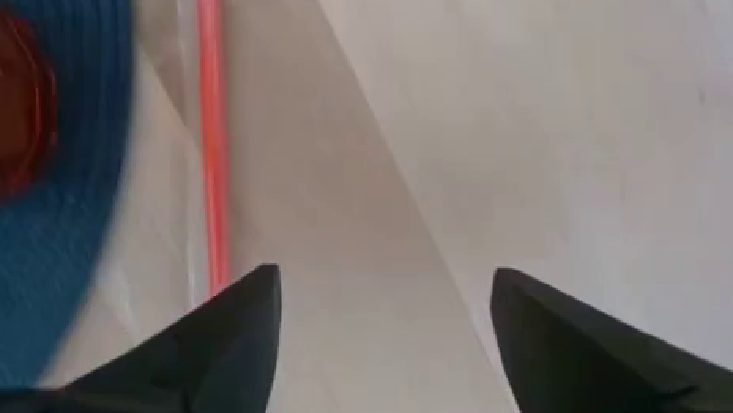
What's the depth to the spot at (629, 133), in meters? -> 0.148 m
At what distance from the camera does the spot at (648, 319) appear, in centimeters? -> 15.1 cm
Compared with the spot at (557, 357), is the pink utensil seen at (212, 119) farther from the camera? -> Yes
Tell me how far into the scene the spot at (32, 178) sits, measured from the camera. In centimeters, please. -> 13.8 cm
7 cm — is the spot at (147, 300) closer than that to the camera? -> No
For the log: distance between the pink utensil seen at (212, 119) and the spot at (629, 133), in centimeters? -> 11.8 cm
